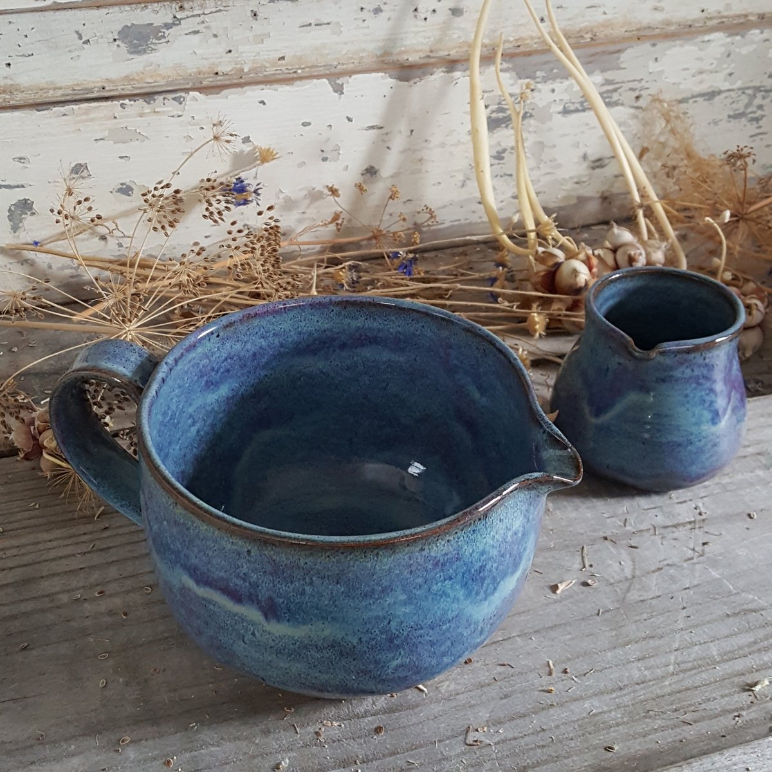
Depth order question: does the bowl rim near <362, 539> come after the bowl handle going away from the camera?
no
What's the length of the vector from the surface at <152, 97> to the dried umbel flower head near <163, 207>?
roughly 68 millimeters
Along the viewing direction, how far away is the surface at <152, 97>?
roughly 652 millimeters
